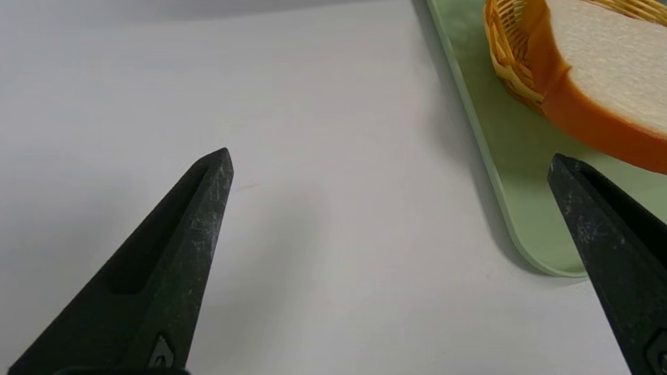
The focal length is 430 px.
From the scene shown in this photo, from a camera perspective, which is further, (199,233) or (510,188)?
(510,188)

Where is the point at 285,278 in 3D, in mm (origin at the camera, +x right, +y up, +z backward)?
(-26, -50, -238)

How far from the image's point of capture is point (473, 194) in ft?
0.86

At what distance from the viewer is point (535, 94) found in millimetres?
250

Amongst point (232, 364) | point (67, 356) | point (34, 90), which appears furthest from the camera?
point (34, 90)

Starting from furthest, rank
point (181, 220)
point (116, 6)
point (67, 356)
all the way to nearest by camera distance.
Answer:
1. point (116, 6)
2. point (181, 220)
3. point (67, 356)

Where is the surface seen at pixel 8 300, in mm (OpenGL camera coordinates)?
(-166, -58, -227)

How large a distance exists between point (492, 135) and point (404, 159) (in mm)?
62

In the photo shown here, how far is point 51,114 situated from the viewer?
0.26 meters

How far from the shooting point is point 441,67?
0.966 feet

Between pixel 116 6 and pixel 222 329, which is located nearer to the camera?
pixel 222 329

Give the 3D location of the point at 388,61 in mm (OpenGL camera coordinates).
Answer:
(38, 88, -292)

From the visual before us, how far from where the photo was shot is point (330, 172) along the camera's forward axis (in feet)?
0.86

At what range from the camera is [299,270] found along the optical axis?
24.0 cm

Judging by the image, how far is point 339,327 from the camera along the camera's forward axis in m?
0.23

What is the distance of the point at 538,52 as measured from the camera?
0.736ft

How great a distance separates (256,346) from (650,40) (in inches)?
11.17

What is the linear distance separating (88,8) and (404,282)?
273 millimetres

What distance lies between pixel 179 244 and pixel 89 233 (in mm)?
186

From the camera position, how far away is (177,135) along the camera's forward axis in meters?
0.26

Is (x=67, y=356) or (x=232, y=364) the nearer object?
(x=67, y=356)

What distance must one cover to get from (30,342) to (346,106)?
0.21 m

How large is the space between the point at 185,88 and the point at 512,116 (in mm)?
215
